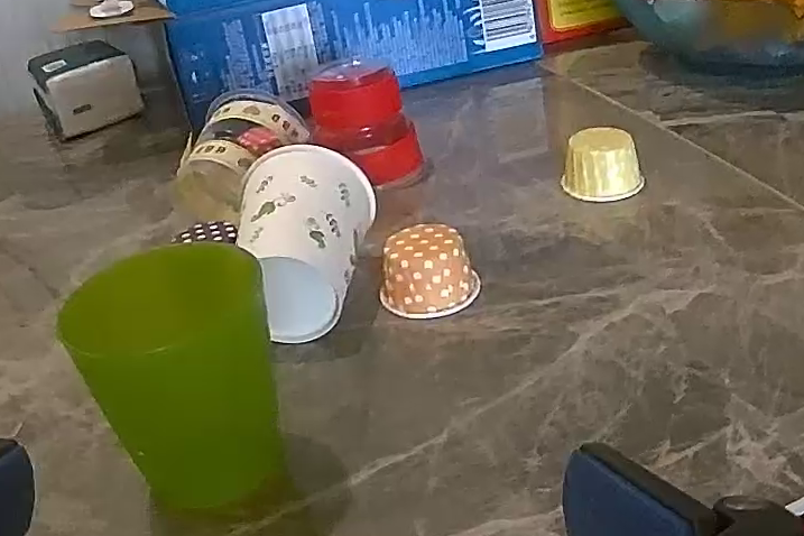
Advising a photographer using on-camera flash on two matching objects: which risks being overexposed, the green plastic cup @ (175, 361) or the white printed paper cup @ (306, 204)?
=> the green plastic cup
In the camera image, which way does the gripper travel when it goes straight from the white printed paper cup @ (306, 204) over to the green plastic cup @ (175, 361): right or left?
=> left
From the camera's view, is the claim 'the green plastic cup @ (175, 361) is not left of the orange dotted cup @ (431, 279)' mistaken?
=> yes
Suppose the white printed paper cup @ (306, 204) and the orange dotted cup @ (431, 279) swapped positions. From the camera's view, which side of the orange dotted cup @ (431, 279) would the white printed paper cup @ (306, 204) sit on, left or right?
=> right
